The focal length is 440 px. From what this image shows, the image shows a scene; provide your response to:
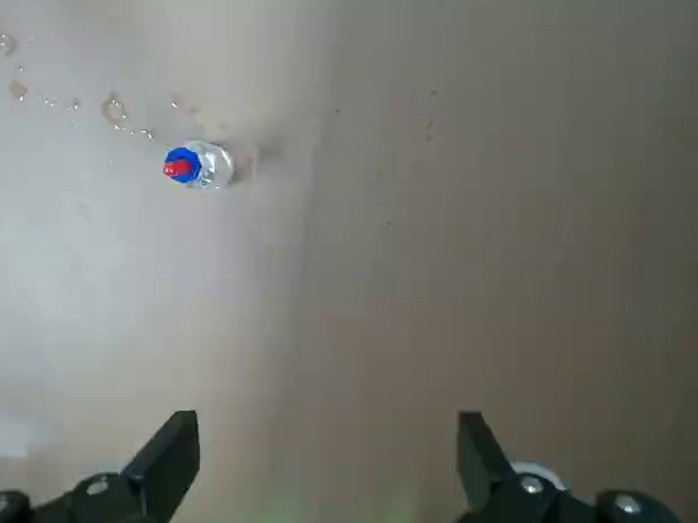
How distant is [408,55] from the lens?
53.3 centimetres

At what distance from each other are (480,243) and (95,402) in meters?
0.580

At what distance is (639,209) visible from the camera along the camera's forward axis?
565 mm

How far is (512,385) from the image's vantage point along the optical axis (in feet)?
2.008

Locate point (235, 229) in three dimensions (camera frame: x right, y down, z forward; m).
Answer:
(-0.148, -0.042, 0.576)

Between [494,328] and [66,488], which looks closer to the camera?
[494,328]

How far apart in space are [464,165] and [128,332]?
0.503m

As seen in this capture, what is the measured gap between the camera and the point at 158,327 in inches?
23.71

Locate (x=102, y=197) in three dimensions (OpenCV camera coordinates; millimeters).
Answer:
(-319, -82, 571)

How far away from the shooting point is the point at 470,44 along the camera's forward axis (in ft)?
1.739

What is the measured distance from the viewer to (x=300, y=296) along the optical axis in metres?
0.592

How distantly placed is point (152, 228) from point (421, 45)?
1.351 ft

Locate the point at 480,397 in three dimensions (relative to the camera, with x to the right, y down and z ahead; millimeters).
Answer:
(186, 193, 616)

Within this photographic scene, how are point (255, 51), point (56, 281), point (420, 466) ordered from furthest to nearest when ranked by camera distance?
point (420, 466)
point (56, 281)
point (255, 51)

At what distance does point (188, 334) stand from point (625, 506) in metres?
0.588

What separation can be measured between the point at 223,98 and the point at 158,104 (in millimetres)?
82

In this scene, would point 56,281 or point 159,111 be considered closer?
point 159,111

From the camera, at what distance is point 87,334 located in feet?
1.985

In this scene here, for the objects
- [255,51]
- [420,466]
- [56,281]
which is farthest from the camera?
[420,466]

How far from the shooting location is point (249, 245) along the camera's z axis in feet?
1.902

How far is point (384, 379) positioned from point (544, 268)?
10.42 inches

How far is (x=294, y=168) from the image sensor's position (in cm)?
56.0

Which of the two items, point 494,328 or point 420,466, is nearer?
point 494,328
